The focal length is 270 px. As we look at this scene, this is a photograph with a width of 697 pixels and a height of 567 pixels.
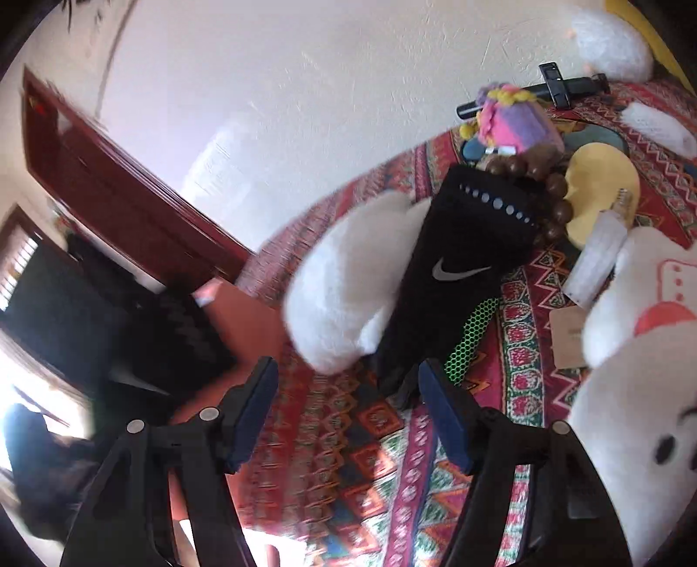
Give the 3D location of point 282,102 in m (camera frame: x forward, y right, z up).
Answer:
(0.454, -0.129, 0.392)

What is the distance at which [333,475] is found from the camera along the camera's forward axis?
19.1 centimetres

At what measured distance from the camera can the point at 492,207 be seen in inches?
7.03

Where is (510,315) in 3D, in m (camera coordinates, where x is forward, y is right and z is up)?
(0.176, 0.127, -0.021)

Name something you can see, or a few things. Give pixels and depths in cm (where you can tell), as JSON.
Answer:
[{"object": "pink-and-purple plush", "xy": [514, 122], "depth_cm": 15.7}, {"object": "white plush toy", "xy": [344, 279], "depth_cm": 20.6}, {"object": "large white plush", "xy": [636, 393]}]

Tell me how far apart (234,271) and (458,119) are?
157.6cm

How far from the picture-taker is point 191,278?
56.89 inches

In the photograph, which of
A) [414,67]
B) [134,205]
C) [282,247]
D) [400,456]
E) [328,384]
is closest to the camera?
[400,456]

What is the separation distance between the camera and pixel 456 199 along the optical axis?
194 millimetres

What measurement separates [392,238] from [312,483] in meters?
0.231

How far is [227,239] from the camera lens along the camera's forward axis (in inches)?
34.72

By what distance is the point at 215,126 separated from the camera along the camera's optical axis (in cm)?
51.6

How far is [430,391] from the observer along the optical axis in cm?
10.1

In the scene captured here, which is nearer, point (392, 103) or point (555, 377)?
point (555, 377)

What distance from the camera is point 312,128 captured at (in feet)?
1.642

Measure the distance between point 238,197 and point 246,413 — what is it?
2.481ft

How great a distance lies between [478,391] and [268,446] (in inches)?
9.20

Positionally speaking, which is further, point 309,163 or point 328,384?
point 309,163
